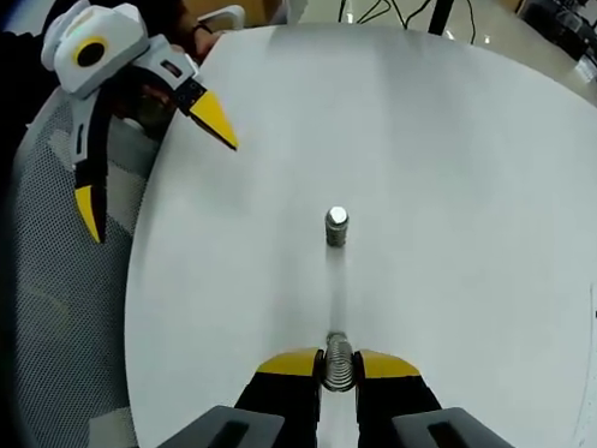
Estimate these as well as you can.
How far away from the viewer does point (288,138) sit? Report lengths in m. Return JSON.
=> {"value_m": 0.258}
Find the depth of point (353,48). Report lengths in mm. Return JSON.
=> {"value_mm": 310}
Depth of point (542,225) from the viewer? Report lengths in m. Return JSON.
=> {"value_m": 0.191}
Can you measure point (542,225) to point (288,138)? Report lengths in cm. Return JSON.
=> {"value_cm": 30.7}
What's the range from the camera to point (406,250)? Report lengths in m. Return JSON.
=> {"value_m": 0.205}
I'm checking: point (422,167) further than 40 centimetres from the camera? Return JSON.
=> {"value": false}
